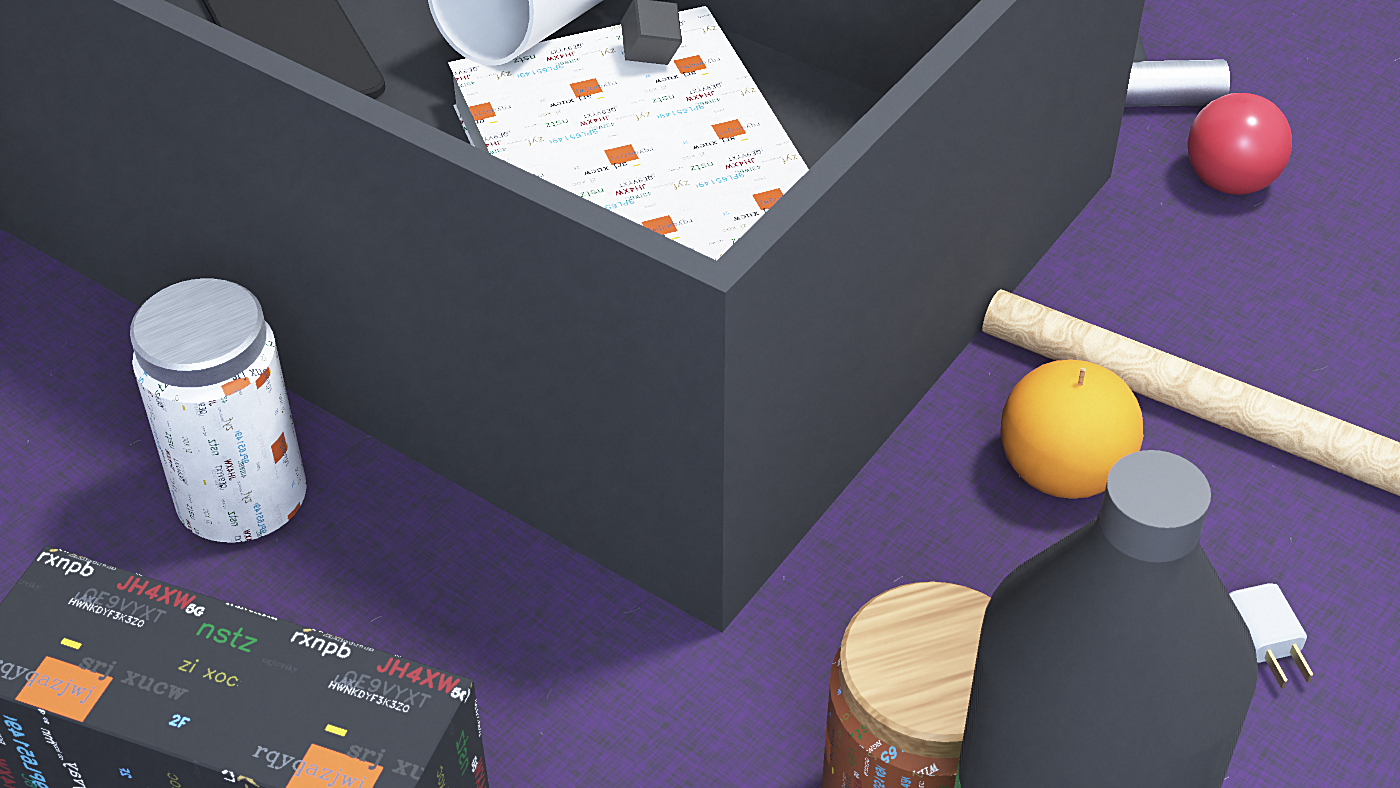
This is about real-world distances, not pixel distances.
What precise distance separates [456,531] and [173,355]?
0.169m

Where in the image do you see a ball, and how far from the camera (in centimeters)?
(1239, 143), 110.1 centimeters

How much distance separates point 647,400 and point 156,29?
284mm

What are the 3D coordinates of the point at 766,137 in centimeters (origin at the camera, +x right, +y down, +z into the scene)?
(3.8, -14.5, 112.3)

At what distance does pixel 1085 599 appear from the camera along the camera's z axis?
59.8 cm

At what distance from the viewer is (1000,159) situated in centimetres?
97.5

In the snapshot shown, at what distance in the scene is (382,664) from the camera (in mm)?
649

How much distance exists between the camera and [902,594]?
78.7 centimetres

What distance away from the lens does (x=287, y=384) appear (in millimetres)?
1034

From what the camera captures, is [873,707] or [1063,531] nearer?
[873,707]

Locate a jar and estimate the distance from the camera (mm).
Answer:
(218, 409), 893 mm

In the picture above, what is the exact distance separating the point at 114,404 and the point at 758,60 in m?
0.446

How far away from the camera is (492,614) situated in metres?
0.936

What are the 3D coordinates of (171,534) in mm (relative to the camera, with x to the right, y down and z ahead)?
(-259, 69, 970)

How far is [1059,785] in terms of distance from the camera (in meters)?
0.625

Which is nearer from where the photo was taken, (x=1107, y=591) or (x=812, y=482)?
(x=1107, y=591)

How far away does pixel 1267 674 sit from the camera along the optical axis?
0.911 meters

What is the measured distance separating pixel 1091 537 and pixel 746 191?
523 millimetres

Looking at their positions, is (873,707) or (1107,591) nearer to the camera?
(1107,591)
